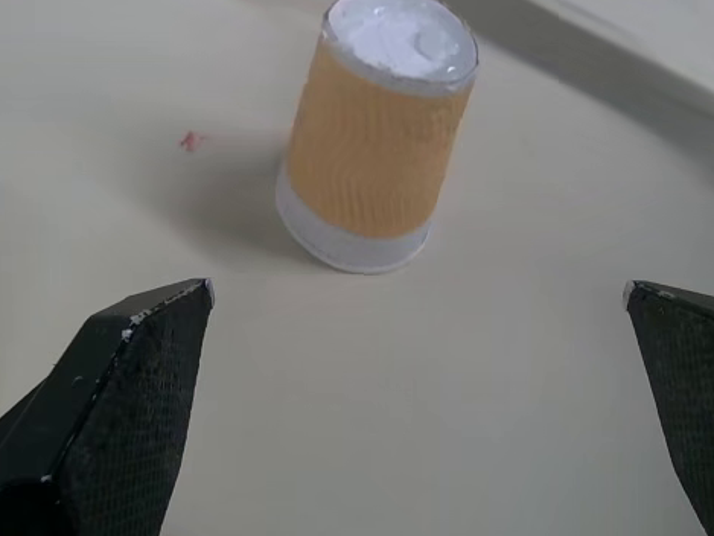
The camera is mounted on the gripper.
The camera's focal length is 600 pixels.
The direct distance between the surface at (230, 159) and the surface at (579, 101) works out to 20.1 centimetres.
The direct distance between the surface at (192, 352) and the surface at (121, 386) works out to 2.5 centimetres.
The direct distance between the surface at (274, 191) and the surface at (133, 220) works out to 5.7 centimetres.
